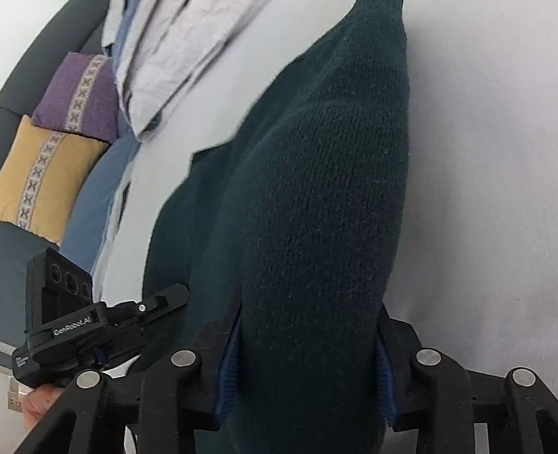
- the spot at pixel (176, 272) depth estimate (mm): 272
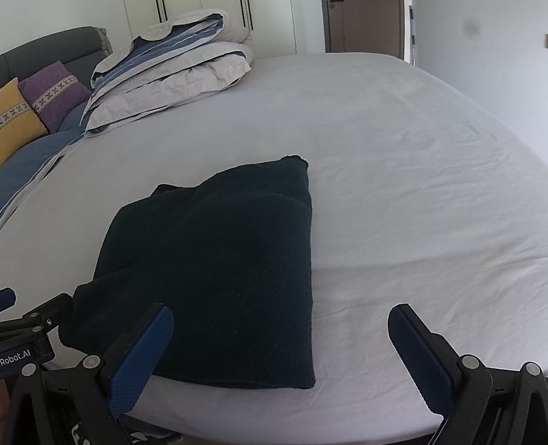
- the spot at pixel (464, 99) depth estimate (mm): 604
